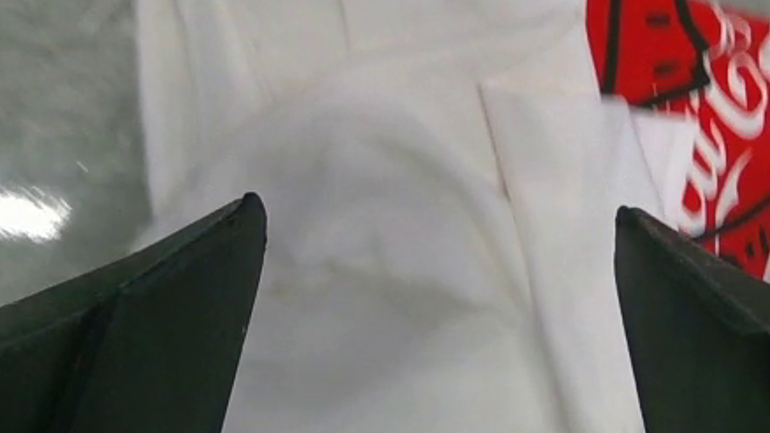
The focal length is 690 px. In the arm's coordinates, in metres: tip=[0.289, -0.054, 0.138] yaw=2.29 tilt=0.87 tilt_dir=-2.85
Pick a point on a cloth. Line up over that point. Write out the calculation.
Cloth: at (442, 95)
Spot straight below the gripper: (307, 147)
Error right in the picture ≈ 0.055 m
Error up in the picture ≈ 0.019 m
Picture right, in the arm's axes = (cos(yaw), sin(yaw)) = (cos(2.29), sin(2.29)) = (-0.659, 0.752)
Picture up, in the arm's axes = (-sin(yaw), cos(yaw)) = (-0.752, -0.659)
Move = error right × picture right + error up × picture up = 0.055 × (-0.659, 0.752) + 0.019 × (-0.752, -0.659) = (-0.051, 0.029) m
Goal = tip + move = (0.289, -0.054) + (-0.051, 0.029) = (0.238, -0.025) m
Length of the move = √((-0.051)² + 0.029²) = 0.059 m
Lined up before moving (within 0.02 m)? 0.059 ≥ 0.02, so no
